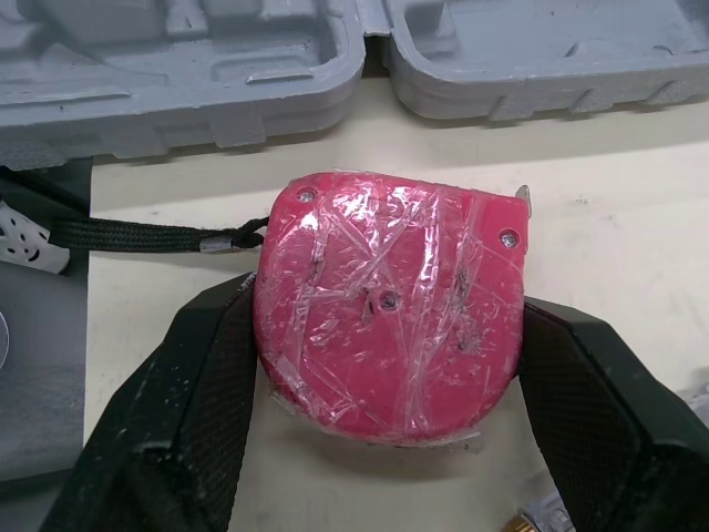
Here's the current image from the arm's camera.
The distance from the camera to the tape measure at (388, 323) is 0.08 m.
The z-distance from the camera to point (594, 186) is 0.12 m.
In this image, the depth of point (660, 353) is roughly 0.11 m.
Depth comparison of point (502, 42) and point (235, 329): the farther is point (502, 42).
As far as I can tell, point (577, 340) is 0.07 m from the camera.
Comparing point (615, 78) with point (474, 368), the nearer to the camera is point (474, 368).
From point (594, 186) to the tape measure at (388, 323) it is 0.08 m.
